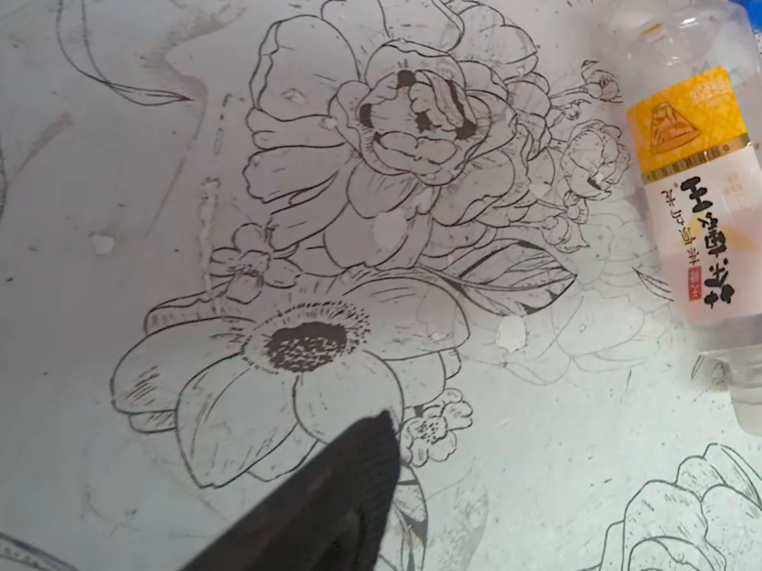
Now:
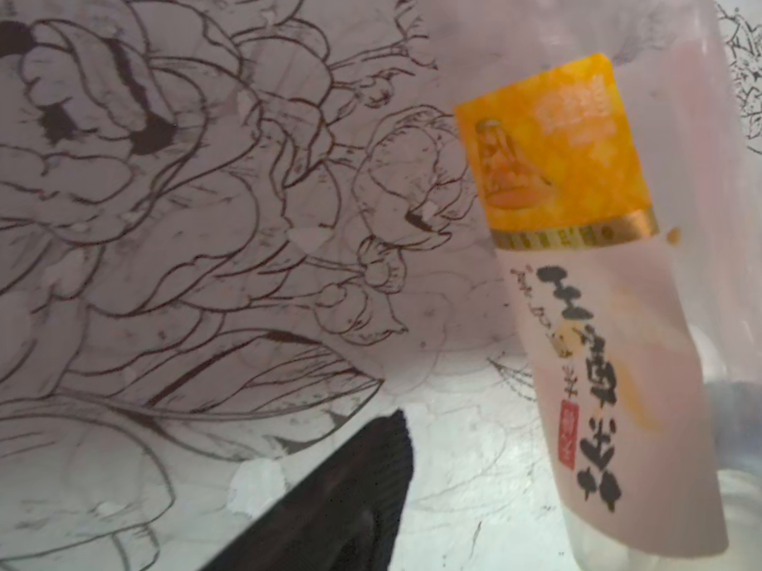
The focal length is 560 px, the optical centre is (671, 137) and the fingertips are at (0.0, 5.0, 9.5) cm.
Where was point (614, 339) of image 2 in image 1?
[725, 214]
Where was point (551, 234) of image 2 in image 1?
[693, 157]
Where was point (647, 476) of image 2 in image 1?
[748, 279]
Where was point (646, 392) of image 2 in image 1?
[745, 233]
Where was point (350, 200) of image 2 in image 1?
[559, 169]
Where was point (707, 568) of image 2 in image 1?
out of view
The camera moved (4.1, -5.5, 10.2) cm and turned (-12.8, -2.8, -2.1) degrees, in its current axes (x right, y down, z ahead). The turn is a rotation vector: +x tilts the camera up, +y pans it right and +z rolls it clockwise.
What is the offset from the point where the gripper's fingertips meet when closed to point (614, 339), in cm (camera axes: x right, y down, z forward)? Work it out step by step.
In image 1: (725, 214)
Lens distortion: small
Corrected for the turn = (725, 214) rotated by (12.8, 2.8, 2.1) degrees = (752, 91)
Disparity in y = 91 - 339 = -248 px
Pixels from centre = 91 - 137 = -46 px
Depth = (focal length * move down - pixels from centre * move ahead) / disparity = (560 * (-5.5) - (-46) * 10.2) / (-248) = (-3080 - (-469.2)) / (-248) = -2610.8 / (-248) = 10.5 cm
Right of the camera: about -1.1 cm
Down from the camera: about 3.6 cm
From the fingertips = (right, down, depth) - fingertips = (-1.1, 3.6, 10.5) - (0.0, 5.0, 9.5) = (-1.1, -1.4, 1.0) cm
Between the fingers? no
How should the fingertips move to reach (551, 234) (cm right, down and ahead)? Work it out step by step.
In image 1: (693, 157)
Lens distortion: small
Corrected for the turn = (693, 157) rotated by (12.8, 2.8, 2.1) degrees = (723, 32)
Disparity in y = 32 - 234 = -202 px
Pixels from centre = 32 - 137 = -105 px
Depth = (focal length * move down - pixels from centre * move ahead) / disparity = (560 * (-5.5) - (-105) * 10.2) / (-202) = (-3080 - (-1071)) / (-202) = -2009 / (-202) = 9.9 cm
Right of the camera = (x - centre x) * depth / focal length = (551 - 671) * 9.9 / 560 = -2.1 cm
Down from the camera = (y - centre y) * depth / focal length = (234 - 137) * 9.9 / 560 = 1.7 cm
From the fingertips = (right, down, depth) - fingertips = (-2.1, 1.7, 9.9) - (0.0, 5.0, 9.5) = (-2.1, -3.3, 0.4) cm
Between the fingers? no
